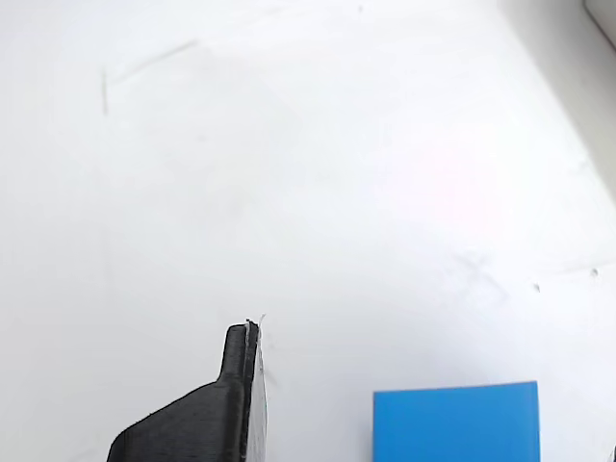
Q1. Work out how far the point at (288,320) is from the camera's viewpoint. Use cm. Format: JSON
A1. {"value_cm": 27.8}

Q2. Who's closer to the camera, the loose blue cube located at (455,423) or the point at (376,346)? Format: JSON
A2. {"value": "loose blue cube located at (455,423)"}

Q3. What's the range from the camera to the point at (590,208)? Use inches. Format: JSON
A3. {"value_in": 10.3}

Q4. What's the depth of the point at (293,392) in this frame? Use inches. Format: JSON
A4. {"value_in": 10.3}

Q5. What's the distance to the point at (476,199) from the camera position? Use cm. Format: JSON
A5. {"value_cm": 28.0}

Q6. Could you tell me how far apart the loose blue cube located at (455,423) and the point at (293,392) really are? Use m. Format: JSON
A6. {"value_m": 0.090}

